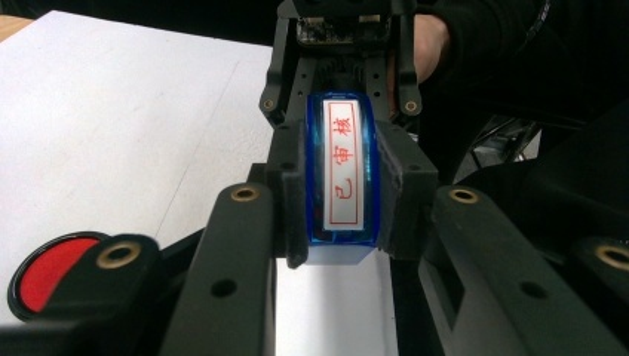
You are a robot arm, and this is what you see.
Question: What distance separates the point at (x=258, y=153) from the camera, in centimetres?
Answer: 34.5 centimetres

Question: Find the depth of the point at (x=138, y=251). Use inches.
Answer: 2.5 inches

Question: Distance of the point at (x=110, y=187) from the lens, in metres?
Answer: 0.291 metres

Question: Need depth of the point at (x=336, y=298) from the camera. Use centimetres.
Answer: 25.0 centimetres

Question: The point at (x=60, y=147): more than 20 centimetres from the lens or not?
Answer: Yes

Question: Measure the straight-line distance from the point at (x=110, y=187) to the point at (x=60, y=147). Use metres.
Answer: 0.080 metres

